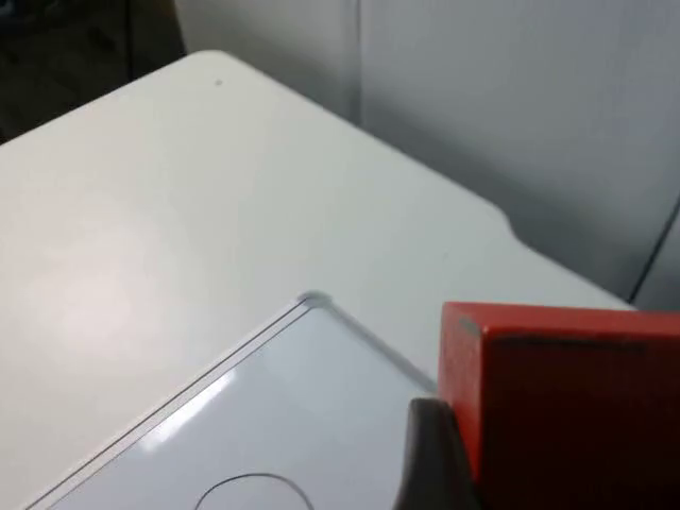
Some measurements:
For this photo, is the point at (19, 482) or the point at (156, 63) closer to the camera? Tell me briefly.
Closer: the point at (19, 482)
Determine whether the point at (200, 232) is positioned at a distance of less than 120 centimetres from the camera. Write 1 for yes and 0 for no.
1
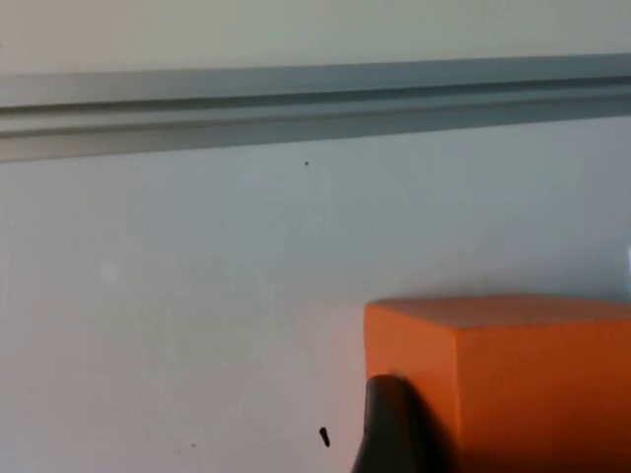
For this photo, is the point at (569, 356) or the point at (462, 239) closer to the camera? Tell me briefly.
Closer: the point at (569, 356)
Determine whether the point at (199, 405) is positioned at a distance of less than 6 centimetres from the camera. Write 1 for yes and 0 for no.
0
